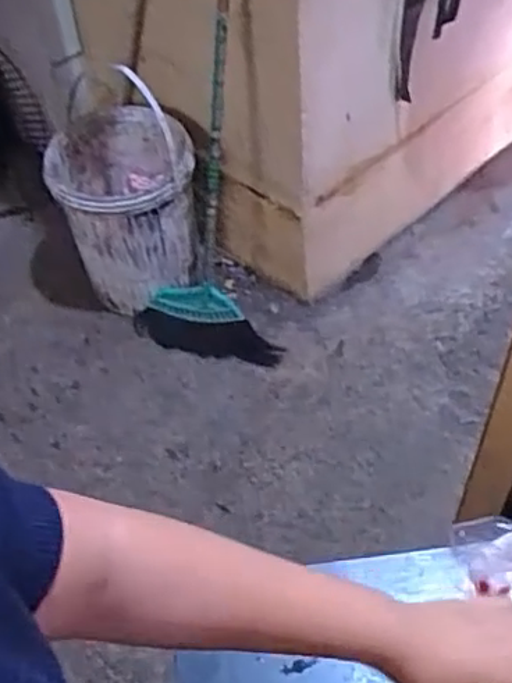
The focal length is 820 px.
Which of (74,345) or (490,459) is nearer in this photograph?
(490,459)

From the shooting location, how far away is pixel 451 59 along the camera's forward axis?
159.2cm

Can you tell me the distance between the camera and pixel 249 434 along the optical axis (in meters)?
1.631

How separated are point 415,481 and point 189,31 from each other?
912 millimetres

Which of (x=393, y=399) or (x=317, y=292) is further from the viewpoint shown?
(x=317, y=292)

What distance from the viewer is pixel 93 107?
174.9cm

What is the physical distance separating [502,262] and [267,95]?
68.7 cm

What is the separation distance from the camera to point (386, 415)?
63.63 inches

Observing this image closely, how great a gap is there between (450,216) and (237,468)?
758mm

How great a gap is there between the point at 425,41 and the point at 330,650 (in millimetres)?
1276

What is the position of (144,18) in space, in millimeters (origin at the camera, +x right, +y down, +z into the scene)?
(-200, -578, 1530)

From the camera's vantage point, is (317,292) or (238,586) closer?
(238,586)

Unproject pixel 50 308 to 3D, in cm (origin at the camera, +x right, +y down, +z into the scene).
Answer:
(-44.0, -7.0, 179.9)

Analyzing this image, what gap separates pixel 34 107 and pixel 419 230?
92.4 cm

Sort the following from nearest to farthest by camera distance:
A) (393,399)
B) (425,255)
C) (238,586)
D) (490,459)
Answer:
(238,586) → (490,459) → (393,399) → (425,255)

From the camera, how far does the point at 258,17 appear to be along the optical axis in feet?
4.576

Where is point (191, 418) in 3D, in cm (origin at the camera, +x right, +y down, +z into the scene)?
(-13.1, 15.6, 167.6)

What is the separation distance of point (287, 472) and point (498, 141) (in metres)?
0.941

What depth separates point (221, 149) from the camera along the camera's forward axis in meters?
1.634

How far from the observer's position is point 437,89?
1.644 meters

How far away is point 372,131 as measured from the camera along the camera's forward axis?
5.181 feet

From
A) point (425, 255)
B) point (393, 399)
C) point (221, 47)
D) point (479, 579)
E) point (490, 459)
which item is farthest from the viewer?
point (425, 255)

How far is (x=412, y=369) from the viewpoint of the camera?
1684 millimetres
